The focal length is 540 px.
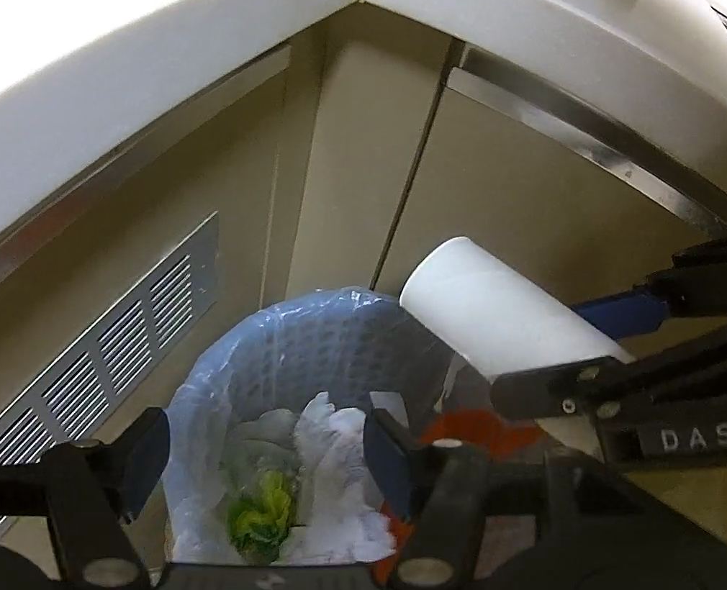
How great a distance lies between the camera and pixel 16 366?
0.177 metres

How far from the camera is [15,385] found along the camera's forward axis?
0.181 metres

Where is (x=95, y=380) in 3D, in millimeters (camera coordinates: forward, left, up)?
(239, 131, -43)

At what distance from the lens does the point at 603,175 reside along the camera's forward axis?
0.872ft

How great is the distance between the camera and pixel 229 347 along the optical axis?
33.7 cm

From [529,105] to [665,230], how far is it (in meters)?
0.103

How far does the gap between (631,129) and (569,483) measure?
0.711ft

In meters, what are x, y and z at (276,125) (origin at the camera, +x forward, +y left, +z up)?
(0.285, 0.046, 0.094)

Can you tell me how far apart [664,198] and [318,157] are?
0.222 meters

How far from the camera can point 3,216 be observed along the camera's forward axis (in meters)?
0.112

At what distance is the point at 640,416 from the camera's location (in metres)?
0.127

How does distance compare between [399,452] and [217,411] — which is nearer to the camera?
[399,452]

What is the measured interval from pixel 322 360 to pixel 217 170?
0.656 ft

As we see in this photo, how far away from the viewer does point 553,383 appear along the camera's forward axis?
17.2 cm

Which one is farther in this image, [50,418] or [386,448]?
[50,418]

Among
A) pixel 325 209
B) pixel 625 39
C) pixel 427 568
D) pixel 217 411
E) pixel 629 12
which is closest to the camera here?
pixel 427 568

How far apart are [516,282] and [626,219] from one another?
0.104 meters

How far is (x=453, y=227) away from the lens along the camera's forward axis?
340mm

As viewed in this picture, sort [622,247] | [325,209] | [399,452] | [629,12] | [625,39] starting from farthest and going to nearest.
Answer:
[325,209], [622,247], [629,12], [625,39], [399,452]

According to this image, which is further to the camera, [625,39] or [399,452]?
[625,39]

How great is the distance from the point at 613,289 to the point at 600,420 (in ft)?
0.648

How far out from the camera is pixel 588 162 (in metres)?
0.265

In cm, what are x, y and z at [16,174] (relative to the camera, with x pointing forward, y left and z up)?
(11.0, 8.4, 3.0)
